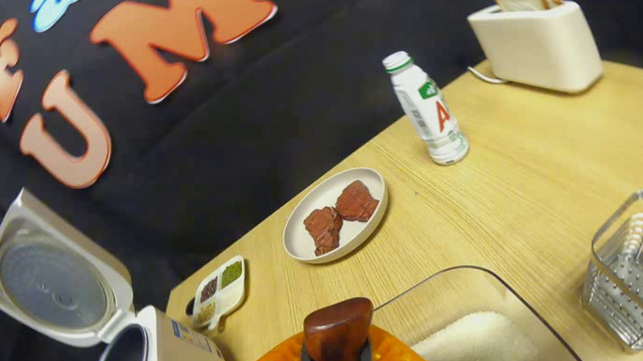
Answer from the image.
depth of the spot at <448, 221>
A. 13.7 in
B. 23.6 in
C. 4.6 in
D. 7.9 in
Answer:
A
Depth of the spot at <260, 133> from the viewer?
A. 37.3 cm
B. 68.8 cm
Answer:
B
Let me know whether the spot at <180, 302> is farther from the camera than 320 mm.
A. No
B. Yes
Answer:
B
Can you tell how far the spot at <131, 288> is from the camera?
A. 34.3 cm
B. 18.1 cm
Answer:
A
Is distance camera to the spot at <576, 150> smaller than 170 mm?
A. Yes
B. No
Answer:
B
